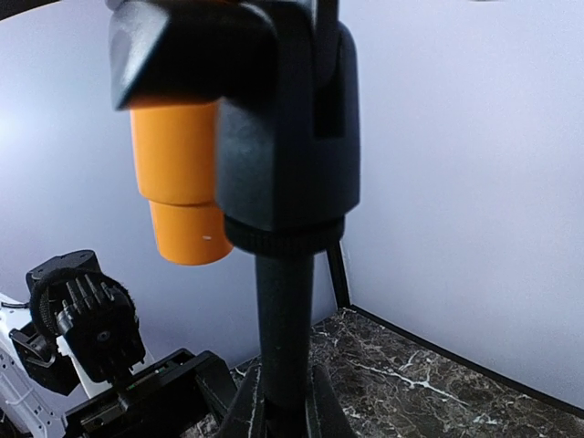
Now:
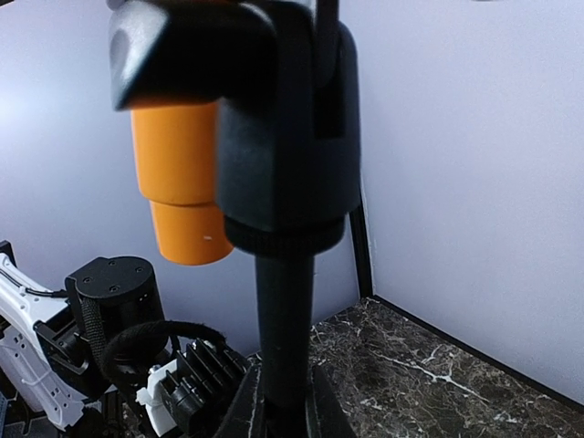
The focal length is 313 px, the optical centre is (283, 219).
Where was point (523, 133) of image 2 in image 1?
[485, 139]
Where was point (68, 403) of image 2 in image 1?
[52, 421]
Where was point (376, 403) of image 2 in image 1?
[354, 412]
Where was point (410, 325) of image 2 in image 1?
[387, 333]
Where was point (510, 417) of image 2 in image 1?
[490, 419]
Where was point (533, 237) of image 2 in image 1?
[501, 241]
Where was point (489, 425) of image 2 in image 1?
[469, 428]
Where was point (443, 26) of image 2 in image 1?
[404, 37]
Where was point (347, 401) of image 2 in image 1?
hidden
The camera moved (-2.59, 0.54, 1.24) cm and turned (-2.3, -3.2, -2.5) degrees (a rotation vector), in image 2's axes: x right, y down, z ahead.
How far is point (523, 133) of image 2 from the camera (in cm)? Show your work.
Same point in image 1: (485, 139)
Lens distortion: too large to triangulate
Estimated depth ~ 36.2 cm
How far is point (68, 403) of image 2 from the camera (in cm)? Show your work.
Same point in image 1: (52, 421)
Lens distortion: too large to triangulate
Estimated depth ~ 36.0 cm
